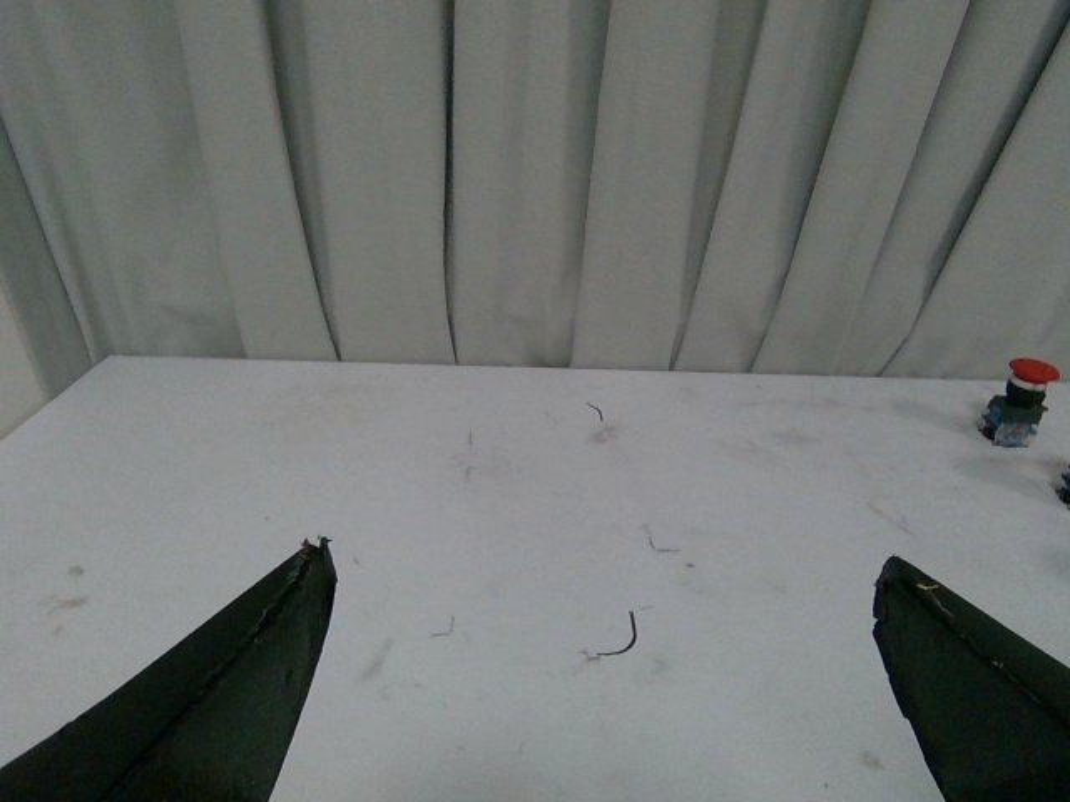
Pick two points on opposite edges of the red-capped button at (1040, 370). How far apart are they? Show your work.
True size ≈ 3.8 cm
Edges: (1013, 370), (1059, 370)
Size in pixels = 1059 - 1013 = 46 px
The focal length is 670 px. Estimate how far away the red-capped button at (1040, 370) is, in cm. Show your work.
Distance = focal length * true size / size in pixels = 670 * 3.8 / 46 = 55.3 cm
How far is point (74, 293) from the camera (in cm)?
64.7
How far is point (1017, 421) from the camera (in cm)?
59.8
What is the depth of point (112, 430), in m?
0.58
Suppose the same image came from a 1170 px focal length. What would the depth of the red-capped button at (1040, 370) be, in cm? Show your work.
Distance = focal length * true size / size in pixels = 1170 * 3.8 / 46 = 96.7 cm
